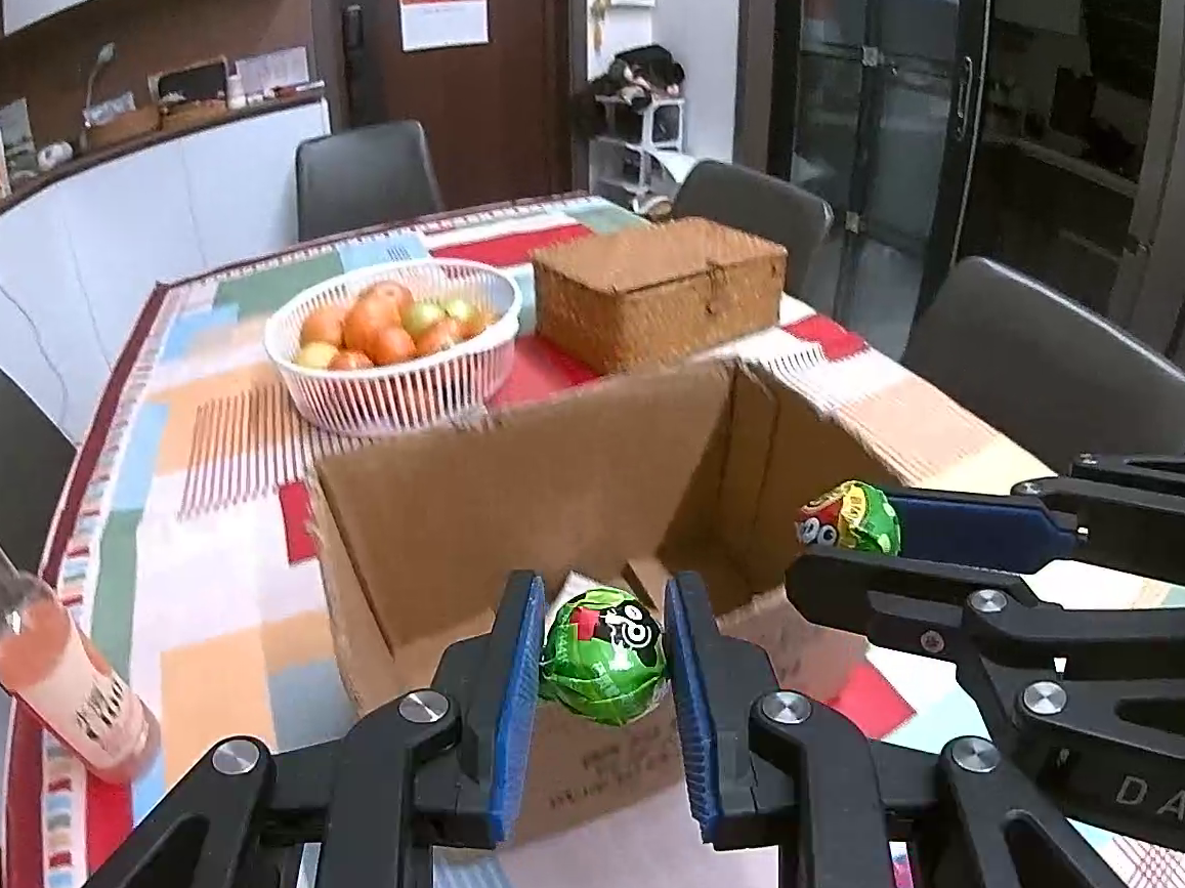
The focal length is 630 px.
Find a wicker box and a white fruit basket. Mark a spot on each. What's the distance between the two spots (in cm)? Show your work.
Wicker box: pixel (630, 299), depth ≈ 57.5 cm
White fruit basket: pixel (374, 402), depth ≈ 51.6 cm
Offset in the image plane ≈ 24.2 cm
Depth offset = 57.5 - 51.6 = 5.9 cm
Straight-line distance = sqrt(offset in the image plane^2 + depth offset^2) = sqrt(24.2^2 + 5.9^2) = 24.9 cm
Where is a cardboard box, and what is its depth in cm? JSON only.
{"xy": [636, 479], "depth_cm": 36.1}
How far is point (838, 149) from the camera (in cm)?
169.7
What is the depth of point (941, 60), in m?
1.228
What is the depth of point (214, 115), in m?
1.471
